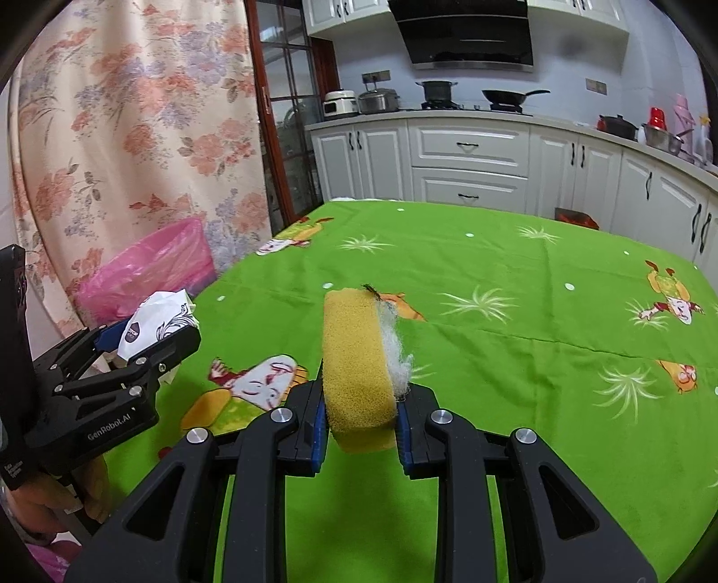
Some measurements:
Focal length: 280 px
3D dist the spot at pixel 369,326 to the spot at pixel 482,440 - 5.8cm
viewer distance to the spot at pixel 482,440 - 6.9cm
closer to viewer the spot at pixel 199,102 vs the spot at pixel 369,326 - the spot at pixel 369,326
more distant of the spot at pixel 293,208 / the spot at pixel 389,347 - the spot at pixel 293,208
distance camera to the spot at pixel 438,228 - 38.9cm
the spot at pixel 174,418 range from camera - 18.6cm
